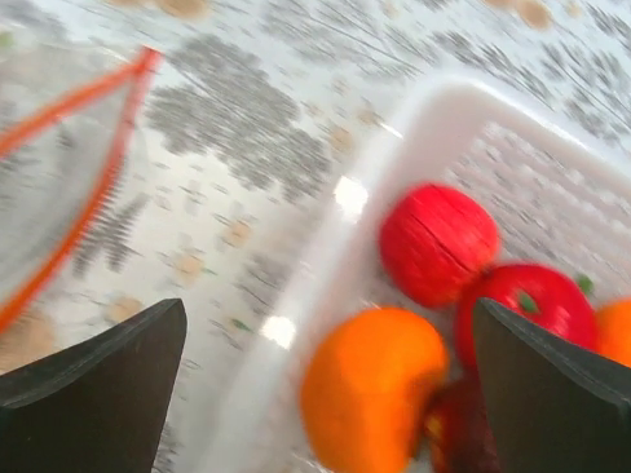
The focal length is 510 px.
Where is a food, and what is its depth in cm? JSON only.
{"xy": [375, 372], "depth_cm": 24.1}
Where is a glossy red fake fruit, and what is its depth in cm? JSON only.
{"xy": [533, 291], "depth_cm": 26.1}
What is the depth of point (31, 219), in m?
0.281
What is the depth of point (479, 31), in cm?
39.8
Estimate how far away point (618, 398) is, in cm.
7.8
